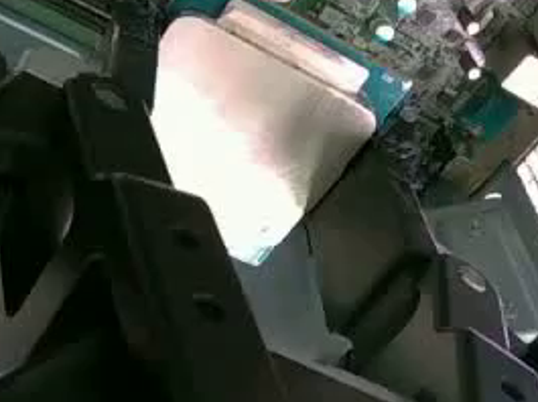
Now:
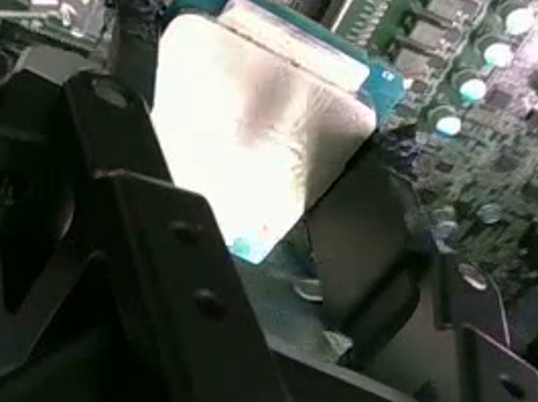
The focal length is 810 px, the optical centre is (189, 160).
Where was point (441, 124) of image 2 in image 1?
[379, 31]
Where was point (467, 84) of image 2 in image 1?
out of view
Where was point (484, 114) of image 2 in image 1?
[413, 29]
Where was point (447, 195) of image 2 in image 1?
hidden
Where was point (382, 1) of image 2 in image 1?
out of view
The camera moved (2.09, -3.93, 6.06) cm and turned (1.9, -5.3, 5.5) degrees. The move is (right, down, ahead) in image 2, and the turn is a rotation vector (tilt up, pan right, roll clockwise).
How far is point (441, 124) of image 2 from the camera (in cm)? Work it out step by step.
Match in image 1: (379, 31)
Lens distortion: small
With the camera's turn undone = (379, 31) rotated by (-1.9, 5.3, -5.5) degrees = (446, 34)
Shift in y = 34 − 124 = -90 px
Pixels from centre = 34 − 160 = -126 px
Depth = (focal length × move down − pixels from centre × move ahead) ÷ shift = (810 × (-3.93) − (-126) × 6.06) ÷ (-90) = (-3183.3 − (-763.56)) ÷ (-90) = -2419.74 ÷ (-90) = 26.9 cm
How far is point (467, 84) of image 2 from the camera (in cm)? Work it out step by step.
Match in image 1: out of view, so can't triangulate
Depth ≈ 25.7 cm
